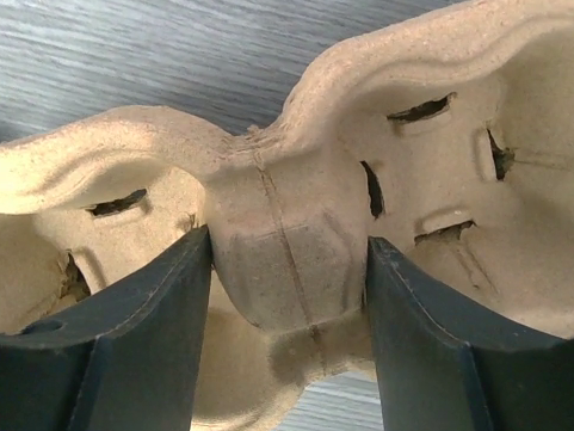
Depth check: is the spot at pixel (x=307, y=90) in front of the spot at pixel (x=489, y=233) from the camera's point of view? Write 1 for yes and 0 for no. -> 1
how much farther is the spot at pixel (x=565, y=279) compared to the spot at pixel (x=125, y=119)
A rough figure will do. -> 1 in farther.
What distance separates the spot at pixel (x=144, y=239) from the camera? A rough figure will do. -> Somewhere near 6 in.
